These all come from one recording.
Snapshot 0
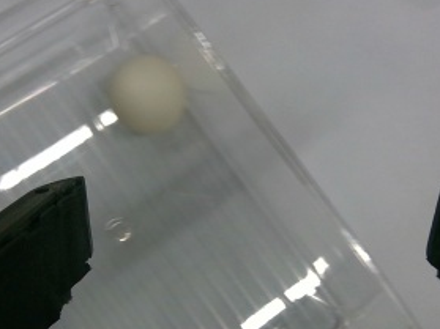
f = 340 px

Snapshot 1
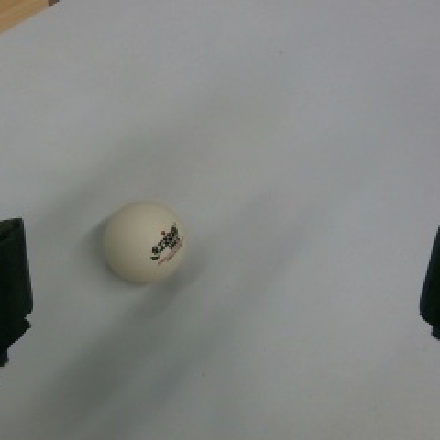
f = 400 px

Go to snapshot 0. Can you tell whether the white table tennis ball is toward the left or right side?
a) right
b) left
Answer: b
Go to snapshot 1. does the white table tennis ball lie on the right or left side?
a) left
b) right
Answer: a
